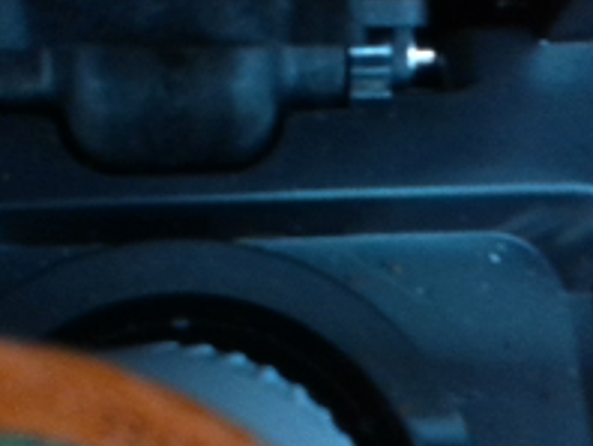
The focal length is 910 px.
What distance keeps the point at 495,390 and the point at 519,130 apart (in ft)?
0.093

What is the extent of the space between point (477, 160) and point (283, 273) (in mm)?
24

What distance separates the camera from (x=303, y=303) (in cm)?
9.3

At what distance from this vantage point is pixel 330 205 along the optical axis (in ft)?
0.319

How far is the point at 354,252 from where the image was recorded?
0.338 feet

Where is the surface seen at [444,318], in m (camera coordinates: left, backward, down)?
(-0.016, -0.102, 0.011)

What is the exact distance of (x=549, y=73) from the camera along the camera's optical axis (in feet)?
0.335

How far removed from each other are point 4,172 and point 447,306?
50mm

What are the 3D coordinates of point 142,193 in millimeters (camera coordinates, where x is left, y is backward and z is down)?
(16, -94, -3)

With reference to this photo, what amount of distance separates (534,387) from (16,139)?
0.200 ft

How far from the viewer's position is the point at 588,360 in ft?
0.334

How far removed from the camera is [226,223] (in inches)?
3.88

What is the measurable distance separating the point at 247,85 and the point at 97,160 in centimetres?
1.7

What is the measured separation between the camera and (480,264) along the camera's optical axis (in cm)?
10.4

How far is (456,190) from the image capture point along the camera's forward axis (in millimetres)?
97

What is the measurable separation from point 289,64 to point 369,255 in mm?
23

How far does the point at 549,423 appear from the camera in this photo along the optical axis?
0.099 m

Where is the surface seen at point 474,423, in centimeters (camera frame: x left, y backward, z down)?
(-1.9, -9.9, 2.1)
